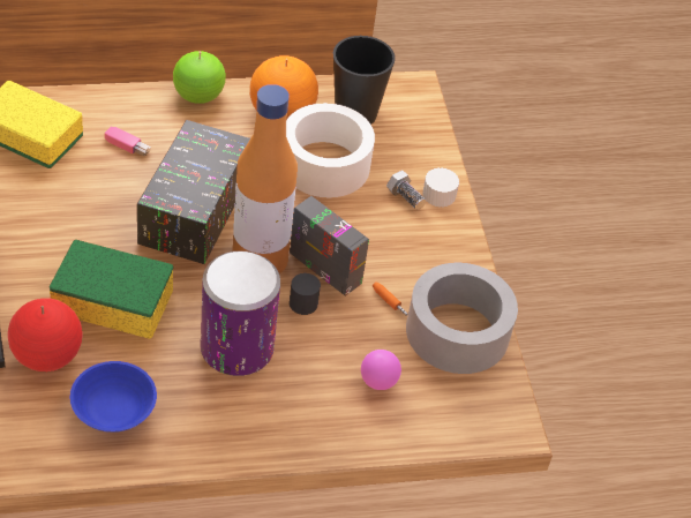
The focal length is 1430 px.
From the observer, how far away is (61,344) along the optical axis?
134.8 centimetres

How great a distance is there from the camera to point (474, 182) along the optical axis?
8.974 ft

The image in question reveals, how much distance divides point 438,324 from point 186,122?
0.366 meters

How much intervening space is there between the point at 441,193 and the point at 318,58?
0.647m

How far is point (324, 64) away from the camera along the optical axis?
2.171 metres

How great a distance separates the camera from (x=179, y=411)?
1.372 metres

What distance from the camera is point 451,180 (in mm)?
1585

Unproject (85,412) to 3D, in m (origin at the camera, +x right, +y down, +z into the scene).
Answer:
(-0.247, 0.146, 1.351)

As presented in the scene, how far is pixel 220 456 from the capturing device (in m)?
1.343

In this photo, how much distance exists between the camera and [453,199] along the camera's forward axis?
5.223 ft

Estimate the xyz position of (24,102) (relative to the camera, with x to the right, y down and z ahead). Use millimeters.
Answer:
(-359, -176, 1586)

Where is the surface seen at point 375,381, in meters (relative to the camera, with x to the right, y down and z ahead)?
(0.029, 0.119, 1.389)

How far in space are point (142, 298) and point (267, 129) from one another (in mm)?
212

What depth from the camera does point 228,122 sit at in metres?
1.647

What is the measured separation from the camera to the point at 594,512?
2.269 m

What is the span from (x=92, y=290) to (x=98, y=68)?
0.771 m
